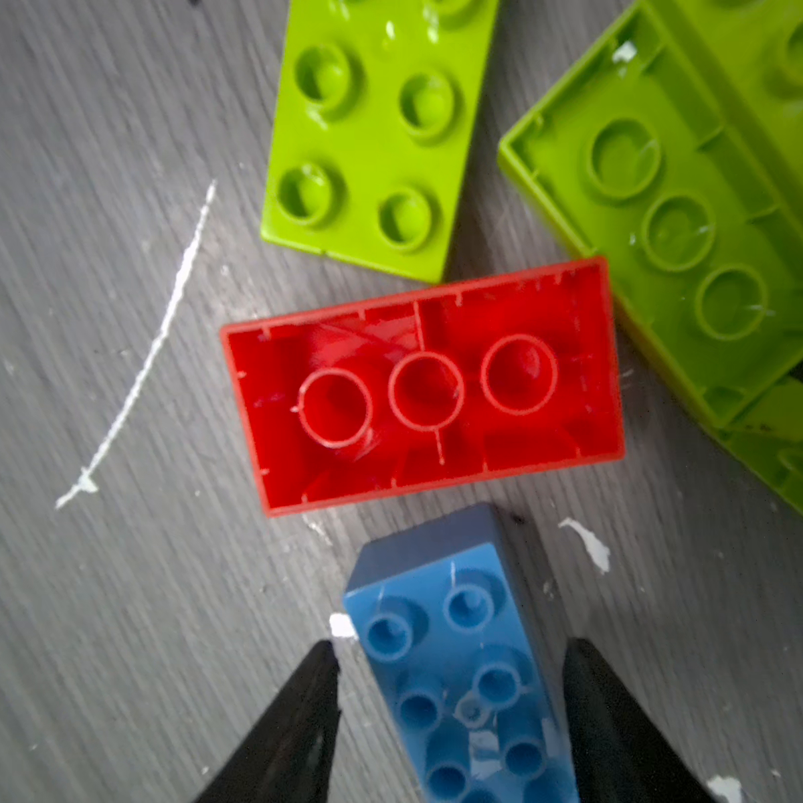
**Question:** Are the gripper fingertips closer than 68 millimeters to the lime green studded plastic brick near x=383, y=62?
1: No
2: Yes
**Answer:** 1

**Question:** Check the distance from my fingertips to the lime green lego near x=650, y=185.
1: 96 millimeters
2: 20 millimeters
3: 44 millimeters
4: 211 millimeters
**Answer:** 1

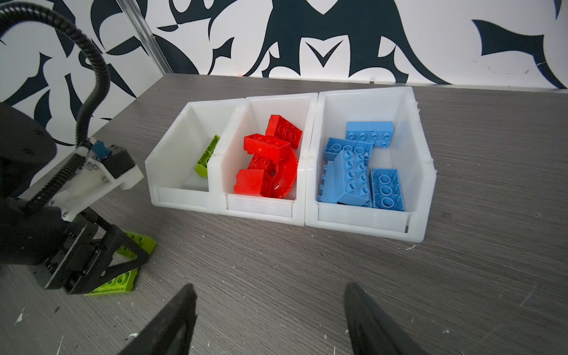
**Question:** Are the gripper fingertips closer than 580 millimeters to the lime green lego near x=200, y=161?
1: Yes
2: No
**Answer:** 1

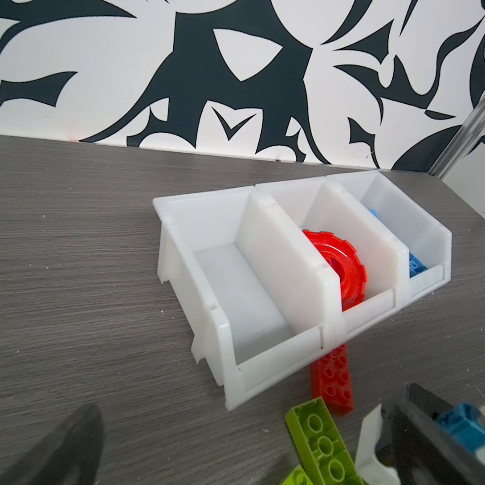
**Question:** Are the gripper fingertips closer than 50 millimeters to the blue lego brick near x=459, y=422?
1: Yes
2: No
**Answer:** 2

